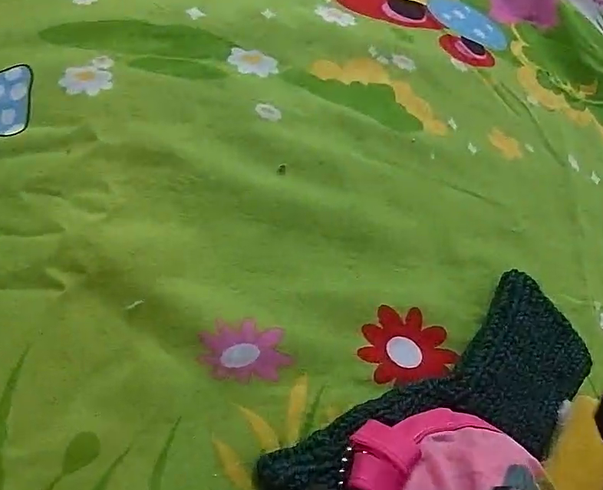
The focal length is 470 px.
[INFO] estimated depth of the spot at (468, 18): 9.8 inches.
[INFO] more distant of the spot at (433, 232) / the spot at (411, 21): The spot at (411, 21).
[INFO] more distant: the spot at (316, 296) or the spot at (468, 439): The spot at (316, 296).
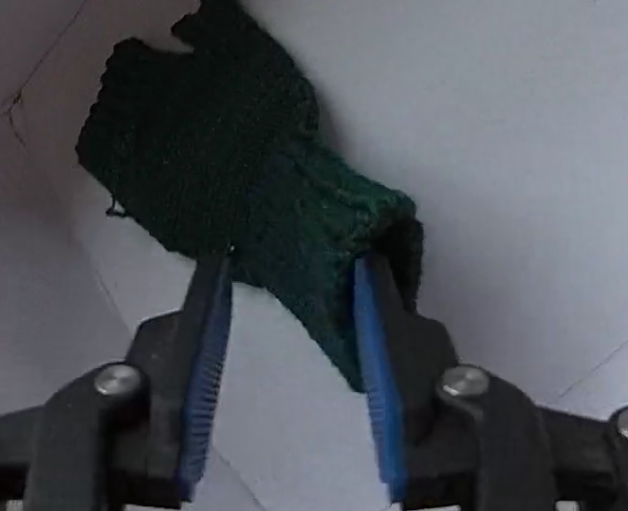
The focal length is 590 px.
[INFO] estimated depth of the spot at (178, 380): 3.4 inches.
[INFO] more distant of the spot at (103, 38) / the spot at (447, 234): The spot at (103, 38).
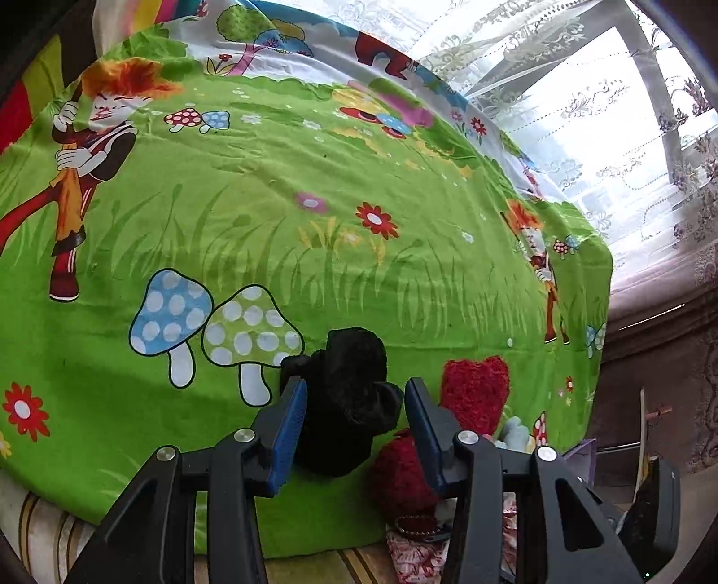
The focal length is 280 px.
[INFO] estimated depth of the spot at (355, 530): 5.3 inches.
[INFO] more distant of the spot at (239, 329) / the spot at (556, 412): The spot at (556, 412).
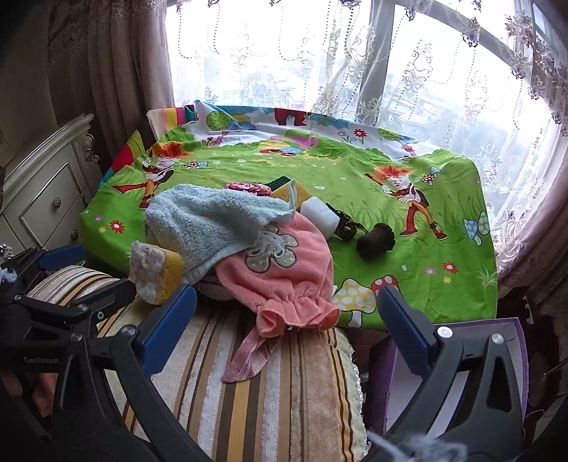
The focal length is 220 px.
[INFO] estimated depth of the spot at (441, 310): 9.6 inches.
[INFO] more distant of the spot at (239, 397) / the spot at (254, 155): The spot at (254, 155).
